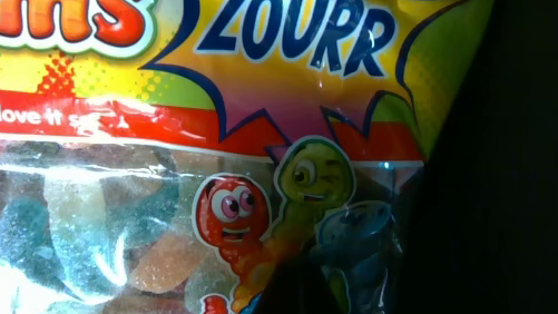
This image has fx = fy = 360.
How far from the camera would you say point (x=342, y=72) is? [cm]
7.3 centimetres.
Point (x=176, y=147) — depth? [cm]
7.4 centimetres.
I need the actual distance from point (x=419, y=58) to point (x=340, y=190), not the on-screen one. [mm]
33 millimetres.
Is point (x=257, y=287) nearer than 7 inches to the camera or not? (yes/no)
Yes.
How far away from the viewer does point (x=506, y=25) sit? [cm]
8.4 centimetres.
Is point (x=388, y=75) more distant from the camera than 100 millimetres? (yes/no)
No.
